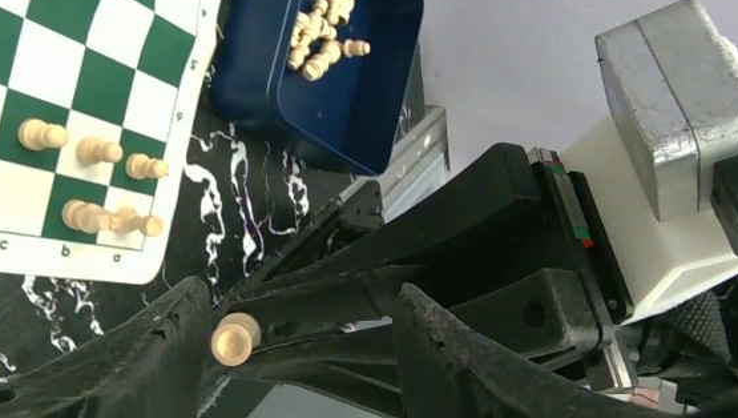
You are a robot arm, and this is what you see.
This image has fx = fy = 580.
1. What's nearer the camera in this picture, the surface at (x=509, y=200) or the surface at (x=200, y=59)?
surface at (x=509, y=200)
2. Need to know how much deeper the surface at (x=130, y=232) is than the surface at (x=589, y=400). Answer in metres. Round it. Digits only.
0.28
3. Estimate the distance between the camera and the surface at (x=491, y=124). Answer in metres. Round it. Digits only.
0.75
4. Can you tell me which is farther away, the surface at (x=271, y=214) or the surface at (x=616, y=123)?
surface at (x=271, y=214)
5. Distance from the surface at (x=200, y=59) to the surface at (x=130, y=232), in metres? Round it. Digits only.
0.13
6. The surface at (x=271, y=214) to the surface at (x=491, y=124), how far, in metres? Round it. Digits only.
0.37
